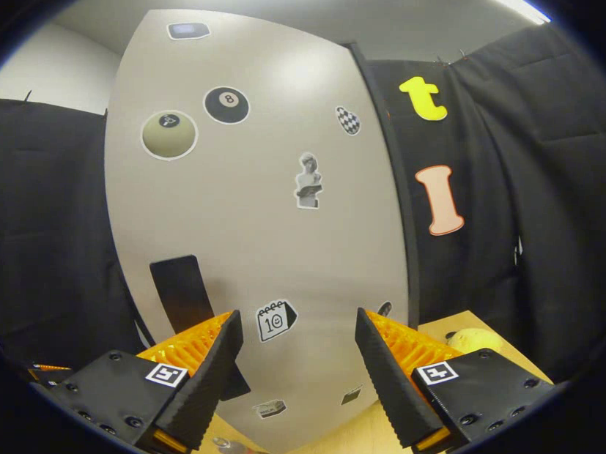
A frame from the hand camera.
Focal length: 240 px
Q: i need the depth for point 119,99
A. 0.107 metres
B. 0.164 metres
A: A
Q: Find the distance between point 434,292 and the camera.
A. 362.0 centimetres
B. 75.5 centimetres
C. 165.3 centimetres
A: B
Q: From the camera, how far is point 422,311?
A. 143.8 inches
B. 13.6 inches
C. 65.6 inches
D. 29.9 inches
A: D
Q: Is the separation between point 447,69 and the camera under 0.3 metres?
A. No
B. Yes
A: A
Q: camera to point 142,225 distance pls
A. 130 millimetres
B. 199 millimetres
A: A
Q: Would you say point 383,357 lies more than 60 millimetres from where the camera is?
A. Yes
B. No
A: A
